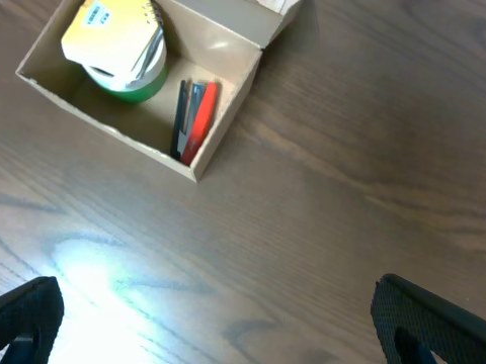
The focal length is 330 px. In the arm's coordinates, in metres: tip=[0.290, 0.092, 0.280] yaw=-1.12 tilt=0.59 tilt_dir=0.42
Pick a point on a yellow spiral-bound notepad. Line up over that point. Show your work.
Yellow spiral-bound notepad: at (110, 33)
Where the gripper would land: (210, 249)
Error right in the picture ≈ -0.097 m
Error up in the picture ≈ 0.204 m
Picture right, in the arm's axes = (cos(yaw), sin(yaw)) = (cos(-1.12), sin(-1.12)) = (0.436, -0.900)
Picture up, in the arm's axes = (-sin(yaw), cos(yaw)) = (0.900, 0.436)
Move = error right × picture right + error up × picture up = -0.097 × (0.436, -0.900) + 0.204 × (0.900, 0.436) = (0.141, 0.176) m
Target = tip + move = (0.290, 0.092) + (0.141, 0.176) = (0.431, 0.268) m
Length of the move = √(0.141² + 0.176²) = 0.226 m
Lined up before moving (within 0.02 m)? 0.226 ≥ 0.02, so no
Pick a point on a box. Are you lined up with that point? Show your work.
Box: at (219, 30)
Where the gripper would land: (210, 249)
Error right in the picture ≈ 0.006 m
Error up in the picture ≈ 0.215 m
Picture right, in the arm's axes = (cos(yaw), sin(yaw)) = (cos(-1.12), sin(-1.12)) = (0.436, -0.900)
Picture up, in the arm's axes = (-sin(yaw), cos(yaw)) = (0.900, 0.436)
Move = error right × picture right + error up × picture up = 0.006 × (0.436, -0.900) + 0.215 × (0.900, 0.436) = (0.196, 0.088) m
Target = tip + move = (0.290, 0.092) + (0.196, 0.088) = (0.486, 0.180) m
Length of the move = √(0.196² + 0.088²) = 0.215 m
Lined up (within 0.02 m)? 0.215 ≥ 0.02, so no
